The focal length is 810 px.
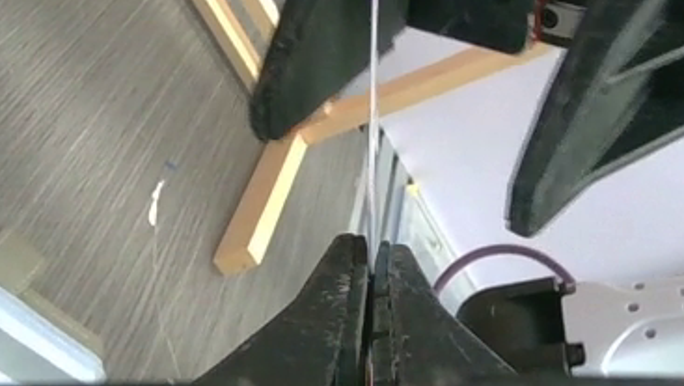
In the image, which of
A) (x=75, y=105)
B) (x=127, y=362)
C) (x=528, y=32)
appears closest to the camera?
(x=528, y=32)

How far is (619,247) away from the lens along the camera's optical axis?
2.543 feet

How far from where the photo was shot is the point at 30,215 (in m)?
0.326

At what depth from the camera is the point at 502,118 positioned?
2.342 feet

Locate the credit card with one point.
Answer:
(373,109)

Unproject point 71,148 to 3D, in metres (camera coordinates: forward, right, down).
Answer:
(0.359, -0.118, -0.020)

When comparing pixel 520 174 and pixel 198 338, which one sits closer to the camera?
pixel 520 174

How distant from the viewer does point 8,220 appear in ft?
1.034

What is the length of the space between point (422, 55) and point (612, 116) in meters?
0.355

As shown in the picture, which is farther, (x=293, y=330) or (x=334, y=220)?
(x=334, y=220)

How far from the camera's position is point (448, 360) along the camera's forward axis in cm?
8.7

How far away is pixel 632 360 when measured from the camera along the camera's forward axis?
16.05 inches

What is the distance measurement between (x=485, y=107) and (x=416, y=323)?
2.060 ft

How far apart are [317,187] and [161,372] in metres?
0.237

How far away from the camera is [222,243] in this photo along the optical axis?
0.436 meters

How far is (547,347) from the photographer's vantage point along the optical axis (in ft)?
1.404

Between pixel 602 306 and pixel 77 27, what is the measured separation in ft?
1.001

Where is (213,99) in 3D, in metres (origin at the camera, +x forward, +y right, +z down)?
(0.484, -0.076, -0.056)
